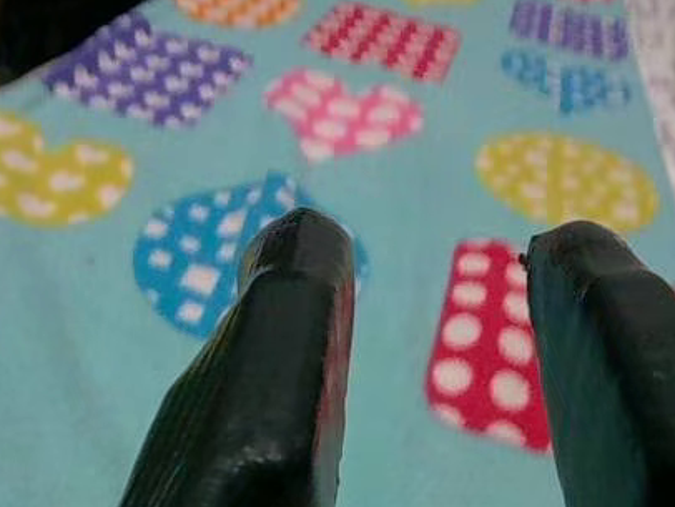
Could you estimate how far pixel (x=80, y=396) is from the camera? -> It's 11.3 inches away.
Please tell me the depth of pixel (x=160, y=45) as seen from the camera. -> The camera is 22.2 inches from pixel (x=160, y=45).
How far is pixel (x=461, y=148) away from pixel (x=160, y=45)? -> Around 10.5 inches.
I need to know: is pixel (x=619, y=5) nearer the camera than pixel (x=52, y=416) is? Write 1 for yes and 0 for no. -> 0
camera-to-pixel (x=461, y=148) minus camera-to-pixel (x=19, y=384)? -> Pixel (x=461, y=148) is 8.2 inches farther back.
Pixel (x=52, y=416) to pixel (x=80, y=396), how far? -> Somewhere around 0.5 inches.
